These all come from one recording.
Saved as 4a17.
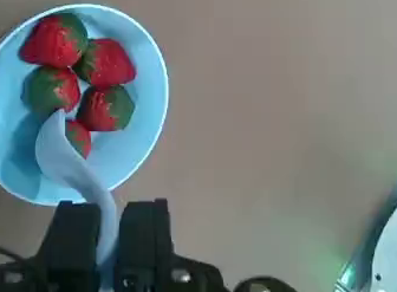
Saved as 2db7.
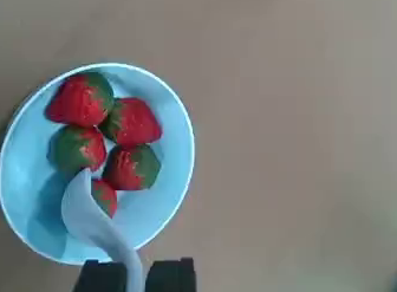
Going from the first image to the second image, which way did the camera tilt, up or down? up
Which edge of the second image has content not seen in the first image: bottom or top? top
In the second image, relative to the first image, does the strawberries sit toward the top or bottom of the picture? bottom
